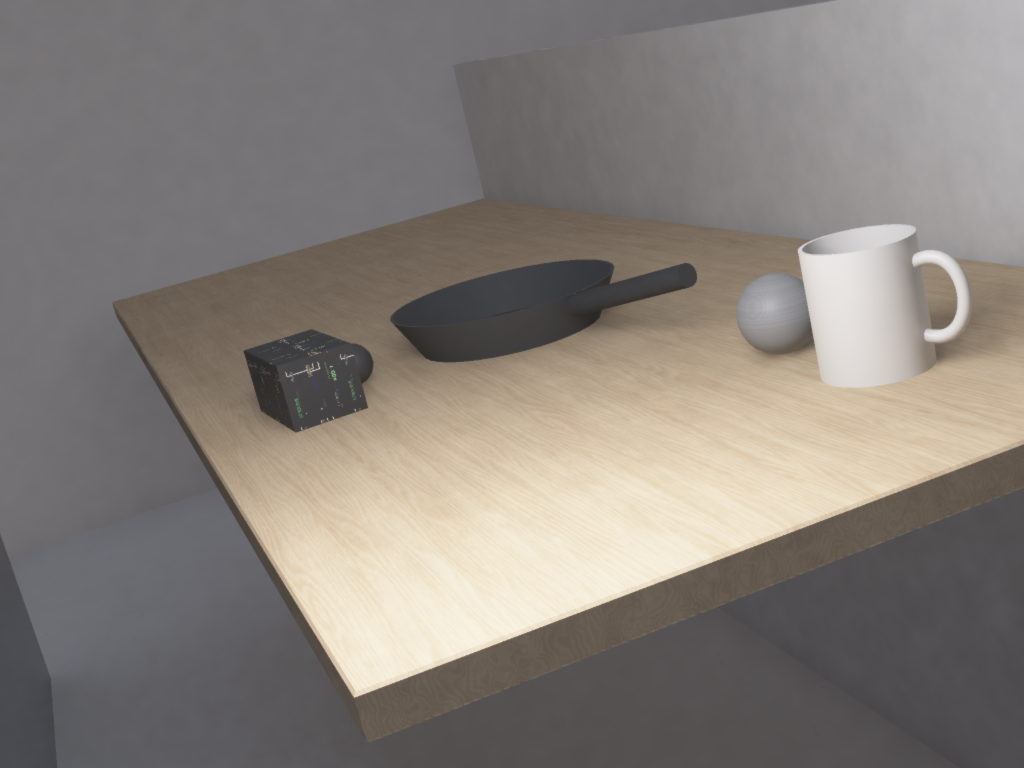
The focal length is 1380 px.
the ball @ <774, 314> z-depth ... 1.10 meters.
true distance pixel <856, 245> to the mug @ <875, 304> ... 0.09 meters.
nearer item, the pan @ <520, 296> vs pixel <747, 347> ... Pixel <747, 347>.
the pan @ <520, 296> → the ball @ <774, 314> length ... 0.49 meters.
the box @ <306, 379> camera range ... 1.25 meters.
distance camera to pixel <912, 537> ... 1.55 meters.
pixel <573, 94> behind pixel <611, 334> (depth) ... 0.74 meters.
